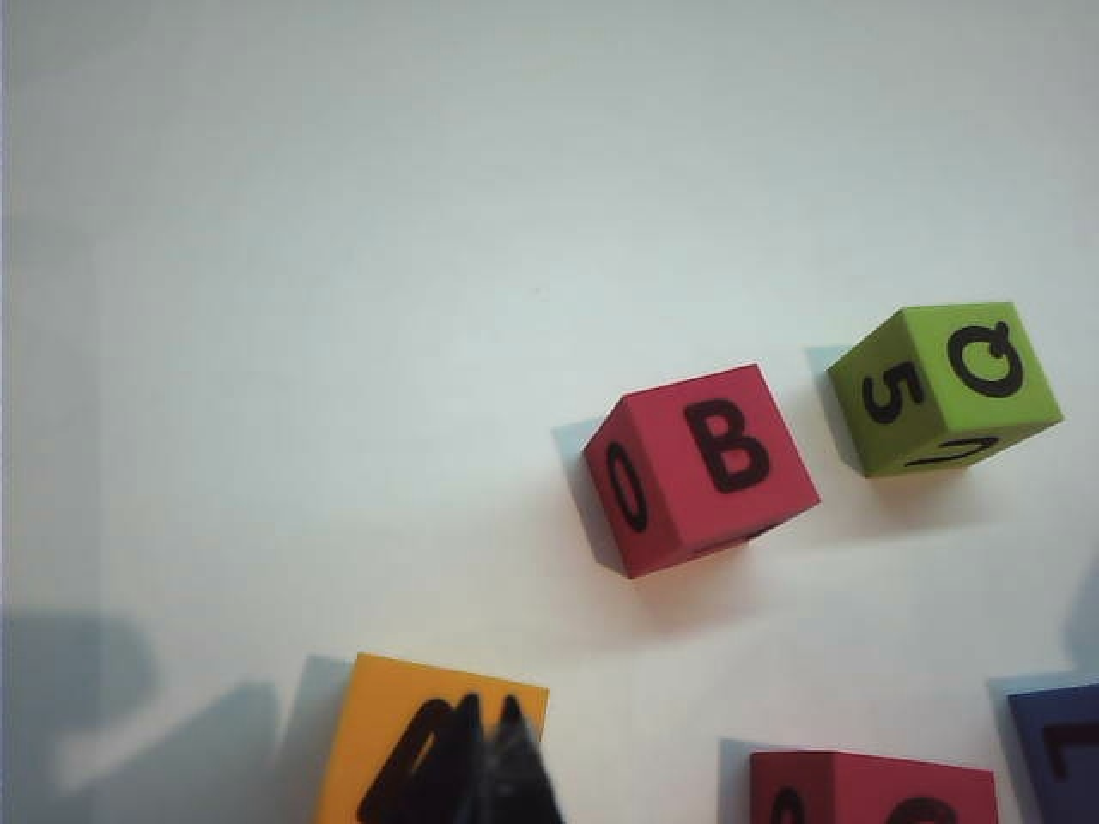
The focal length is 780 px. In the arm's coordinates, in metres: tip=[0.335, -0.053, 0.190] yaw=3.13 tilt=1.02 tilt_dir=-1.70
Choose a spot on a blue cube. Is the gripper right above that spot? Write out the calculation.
Blue cube: pixel (1055, 720)
Going straight down, the gripper lands at: (425, 792)
Offset right in the picture: about 0.211 m
Offset up in the picture: about 0.027 m
Picture right, in the arm's axes = (cos(yaw), sin(yaw)) = (cos(3.13), sin(3.13)) = (-1.000, 0.012)
Picture up, in the arm's axes = (-sin(yaw), cos(yaw)) = (-0.012, -1.000)
Move = offset right * picture right + offset up * picture up = 0.211 * (-1.000, 0.012) + 0.027 * (-0.012, -1.000) = (-0.211, -0.024) m
Goal = tip + move = (0.335, -0.053) + (-0.211, -0.024) = (0.124, -0.077) m
Distance to move = sqrt((-0.211)^2 + (-0.024)^2) = 0.212 m
Lined up (within 0.02 m)? 0.212 >= 0.02, so no
